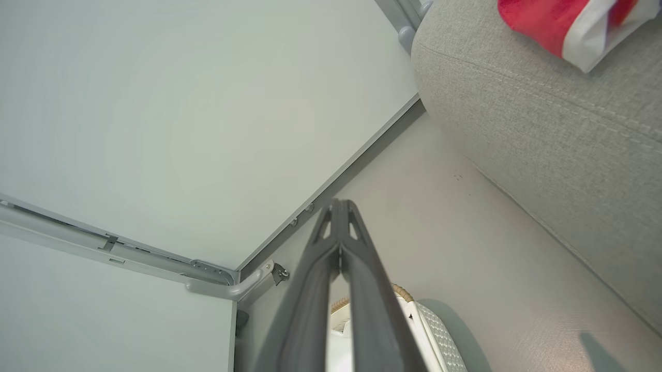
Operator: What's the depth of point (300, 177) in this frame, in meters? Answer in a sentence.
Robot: Along the camera's viewing axis, point (300, 177) is 0.78m out.
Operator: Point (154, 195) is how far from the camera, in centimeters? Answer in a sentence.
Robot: From the lens, point (154, 195) is about 71cm away.
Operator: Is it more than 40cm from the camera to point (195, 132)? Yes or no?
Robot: Yes.
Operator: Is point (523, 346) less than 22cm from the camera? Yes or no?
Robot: No.
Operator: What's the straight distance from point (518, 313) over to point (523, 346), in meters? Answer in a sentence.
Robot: In the real scene, point (518, 313) and point (523, 346) are separated by 0.04m, point to point.
